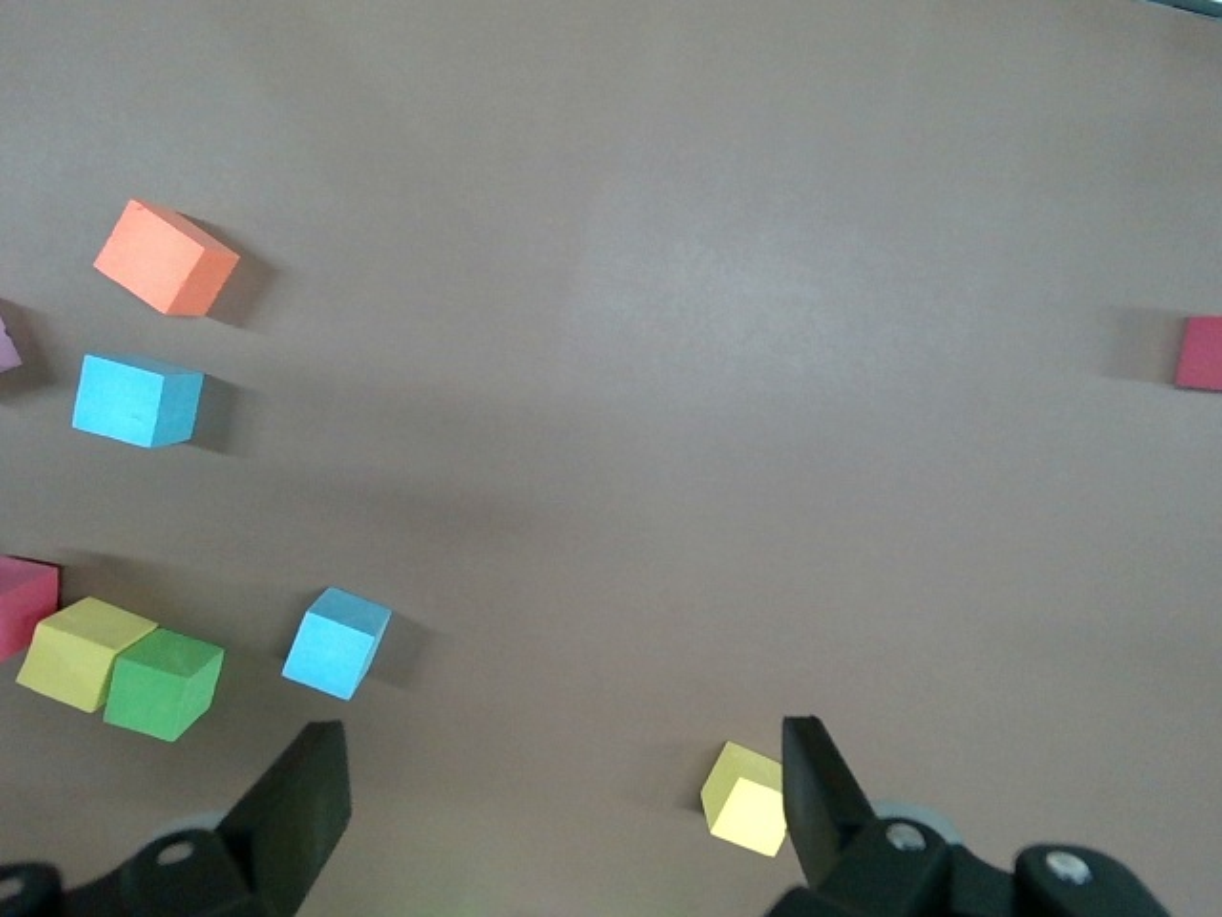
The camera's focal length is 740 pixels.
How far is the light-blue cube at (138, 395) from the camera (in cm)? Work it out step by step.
Physical span ≈ 6.7 cm
Opposite edges: (129, 442), (146, 358)
Span in pixels = √((146 - 129)² + (442 - 358)²) = 86 px
Distance from the camera = focal length · physical span / span in pixels = 740 · 6.7 / 86 = 57.7 cm
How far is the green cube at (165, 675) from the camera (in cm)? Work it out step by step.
Physical span ≈ 8.4 cm
Opposite edges: (147, 735), (178, 634)
Span in pixels = √((178 - 147)² + (735 - 634)²) = 106 px
Distance from the camera = focal length · physical span / span in pixels = 740 · 8.4 / 106 = 58.6 cm
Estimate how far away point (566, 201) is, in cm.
60.2
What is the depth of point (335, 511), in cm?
63.9
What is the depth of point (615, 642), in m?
0.666
